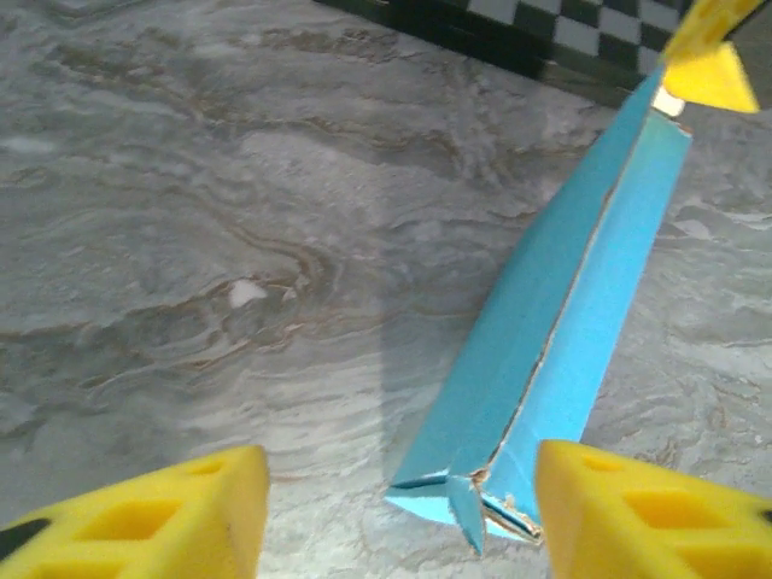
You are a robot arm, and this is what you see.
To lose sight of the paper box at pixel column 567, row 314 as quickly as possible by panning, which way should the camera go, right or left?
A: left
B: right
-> A
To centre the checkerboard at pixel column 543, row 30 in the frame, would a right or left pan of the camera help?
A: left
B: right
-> B
